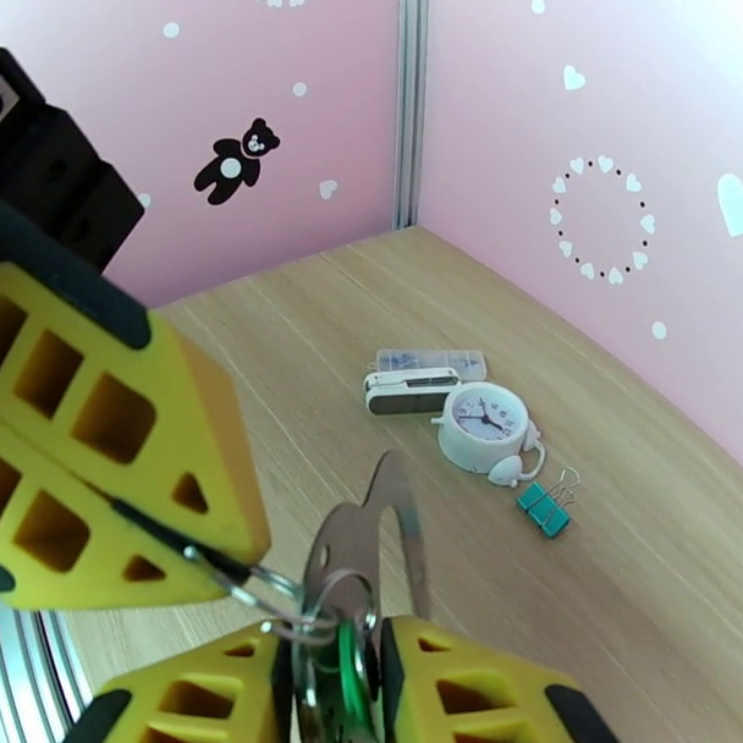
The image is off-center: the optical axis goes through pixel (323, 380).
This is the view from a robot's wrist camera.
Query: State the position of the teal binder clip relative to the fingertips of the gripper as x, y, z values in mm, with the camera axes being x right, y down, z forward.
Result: [189, 61, 339]
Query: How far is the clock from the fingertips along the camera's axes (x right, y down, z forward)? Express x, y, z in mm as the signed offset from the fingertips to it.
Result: [145, -1, 391]
